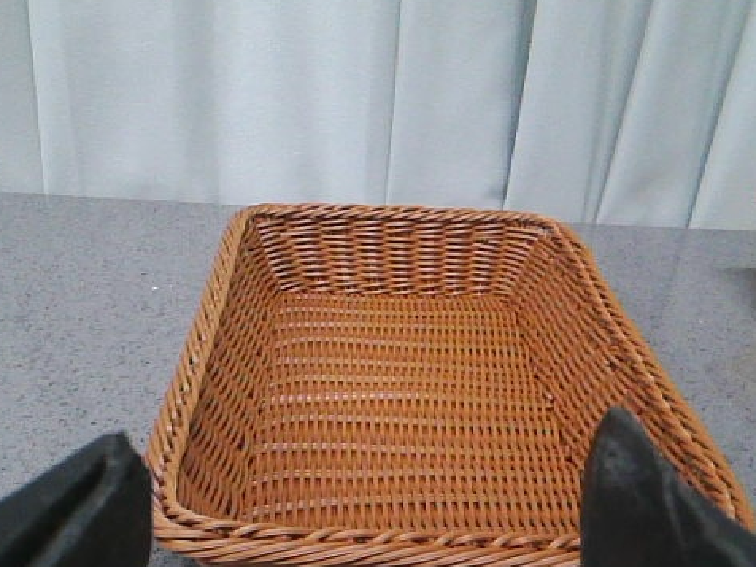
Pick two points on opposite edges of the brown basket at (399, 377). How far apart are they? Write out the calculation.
Real size ≈ 24.3 cm
Opposite edges: (161, 409), (680, 398)
Size in pixels = √((680 - 161)² + (409 - 398)²) = 519 px
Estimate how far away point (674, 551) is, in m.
0.087
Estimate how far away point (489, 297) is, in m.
0.577
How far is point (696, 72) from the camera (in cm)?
71.0
